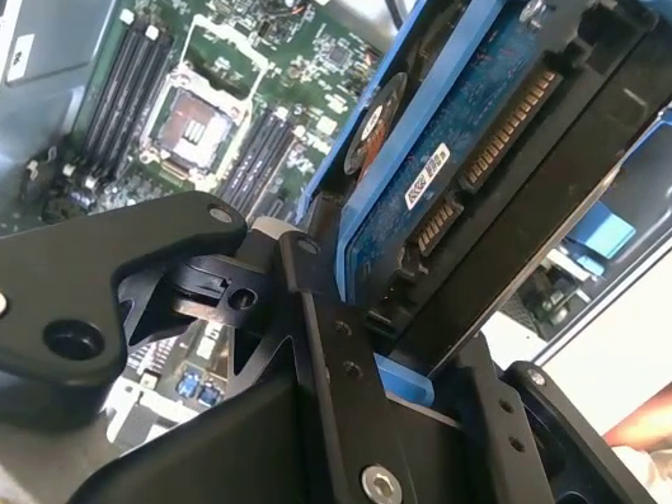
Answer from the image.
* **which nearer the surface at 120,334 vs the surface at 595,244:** the surface at 120,334
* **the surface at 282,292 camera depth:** 0.105m
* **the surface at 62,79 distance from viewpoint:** 0.393m
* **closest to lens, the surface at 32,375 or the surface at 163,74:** the surface at 32,375
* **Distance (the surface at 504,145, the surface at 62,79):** 0.402m
